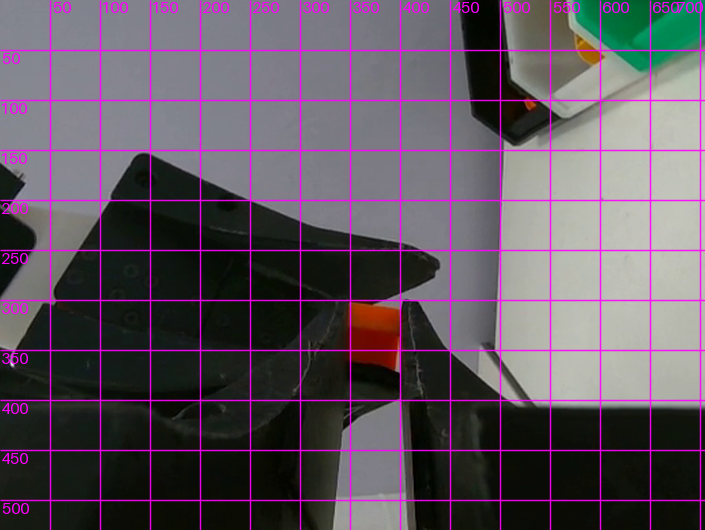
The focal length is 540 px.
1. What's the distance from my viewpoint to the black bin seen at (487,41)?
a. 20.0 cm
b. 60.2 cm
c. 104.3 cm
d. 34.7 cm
b.
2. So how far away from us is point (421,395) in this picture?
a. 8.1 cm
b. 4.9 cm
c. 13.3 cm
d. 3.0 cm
a.
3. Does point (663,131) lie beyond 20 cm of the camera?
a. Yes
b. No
a.
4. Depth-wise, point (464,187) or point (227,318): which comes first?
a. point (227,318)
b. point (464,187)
a.
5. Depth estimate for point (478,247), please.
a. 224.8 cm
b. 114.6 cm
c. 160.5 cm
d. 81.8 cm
d.
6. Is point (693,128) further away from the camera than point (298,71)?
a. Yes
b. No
b.
